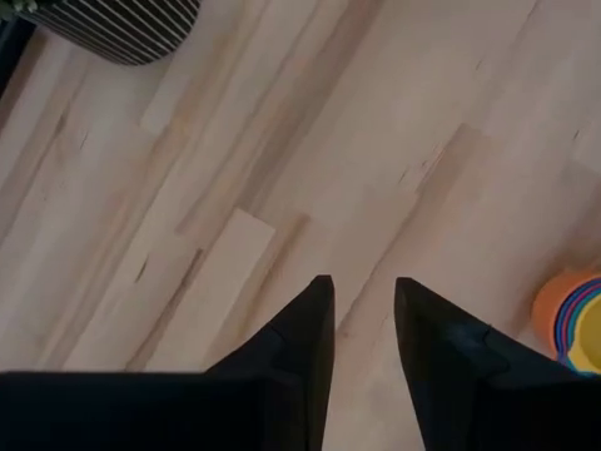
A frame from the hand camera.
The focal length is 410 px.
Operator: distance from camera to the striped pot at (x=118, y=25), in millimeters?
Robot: about 312 millimeters
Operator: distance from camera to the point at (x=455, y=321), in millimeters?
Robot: about 77 millimeters
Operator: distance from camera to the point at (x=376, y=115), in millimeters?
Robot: about 350 millimeters
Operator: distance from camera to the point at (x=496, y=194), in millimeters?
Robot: about 336 millimeters
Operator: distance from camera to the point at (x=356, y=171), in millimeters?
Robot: about 355 millimeters
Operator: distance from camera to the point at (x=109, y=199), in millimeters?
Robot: about 395 millimeters
